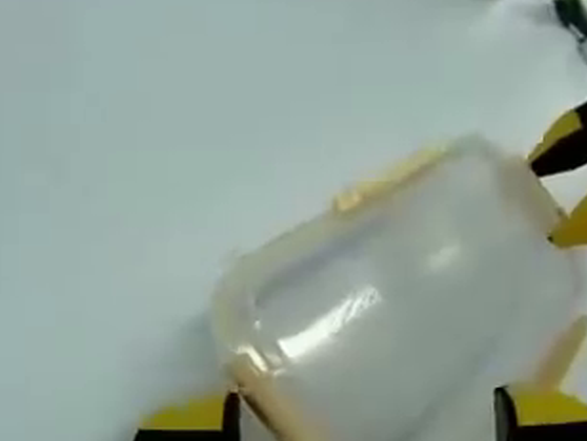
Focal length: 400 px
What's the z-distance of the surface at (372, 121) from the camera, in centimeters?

27.8 cm.

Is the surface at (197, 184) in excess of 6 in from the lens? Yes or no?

Yes.

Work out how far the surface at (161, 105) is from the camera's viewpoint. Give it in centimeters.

23.1 cm.

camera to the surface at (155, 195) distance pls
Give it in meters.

0.204 m.

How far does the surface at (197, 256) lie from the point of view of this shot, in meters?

0.197 m.

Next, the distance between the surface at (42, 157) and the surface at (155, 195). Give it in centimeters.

7.2 cm.

